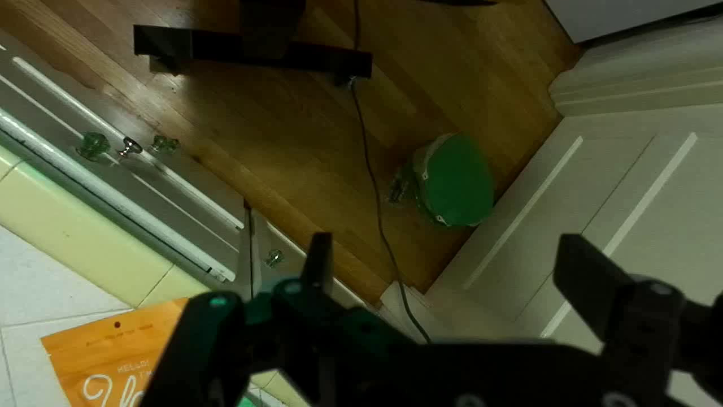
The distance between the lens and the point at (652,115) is 1.35 metres.
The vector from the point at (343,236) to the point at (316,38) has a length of 0.67 metres.
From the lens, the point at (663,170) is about 1.19 metres away.
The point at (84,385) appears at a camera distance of 0.39 metres.
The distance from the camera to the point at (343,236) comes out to 1.45 metres.
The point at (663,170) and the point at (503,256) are 0.52 metres apart.
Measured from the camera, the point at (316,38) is 1.37 metres away.
